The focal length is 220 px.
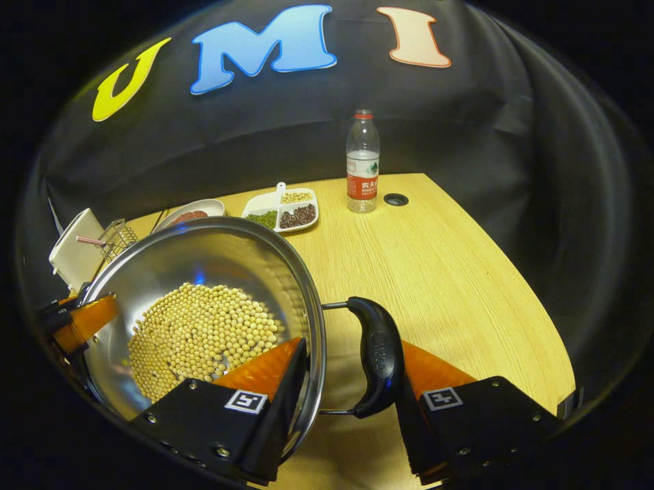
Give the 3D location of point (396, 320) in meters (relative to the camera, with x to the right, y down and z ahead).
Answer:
(0.080, 0.101, 0.232)

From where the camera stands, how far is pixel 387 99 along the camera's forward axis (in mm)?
386

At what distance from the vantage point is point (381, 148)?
0.487 meters

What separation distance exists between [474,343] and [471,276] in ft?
0.391

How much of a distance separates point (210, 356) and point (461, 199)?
27.61 inches

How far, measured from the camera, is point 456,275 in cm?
27.2

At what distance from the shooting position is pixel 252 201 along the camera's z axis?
0.467m

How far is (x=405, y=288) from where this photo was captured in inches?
10.58

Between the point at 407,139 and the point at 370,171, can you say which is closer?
the point at 370,171

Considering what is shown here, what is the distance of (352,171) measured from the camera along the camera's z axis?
368mm

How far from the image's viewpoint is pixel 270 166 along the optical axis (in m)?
0.501

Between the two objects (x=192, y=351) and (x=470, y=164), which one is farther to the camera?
(x=470, y=164)

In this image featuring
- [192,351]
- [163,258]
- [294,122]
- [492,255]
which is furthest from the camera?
[294,122]

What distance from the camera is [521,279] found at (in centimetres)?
24.3

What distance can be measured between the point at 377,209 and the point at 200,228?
328mm

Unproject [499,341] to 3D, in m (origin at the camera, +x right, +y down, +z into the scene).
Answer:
(0.209, 0.134, 0.177)

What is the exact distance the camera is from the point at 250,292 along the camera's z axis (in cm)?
19.9

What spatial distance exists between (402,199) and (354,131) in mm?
203

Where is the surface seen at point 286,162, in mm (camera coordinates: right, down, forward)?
(-102, -232, 498)

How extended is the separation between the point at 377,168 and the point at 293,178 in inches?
9.80

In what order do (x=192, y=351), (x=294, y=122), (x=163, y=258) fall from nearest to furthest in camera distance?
(x=192, y=351), (x=163, y=258), (x=294, y=122)

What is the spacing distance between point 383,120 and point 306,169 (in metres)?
0.237

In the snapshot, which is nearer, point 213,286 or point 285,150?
point 213,286
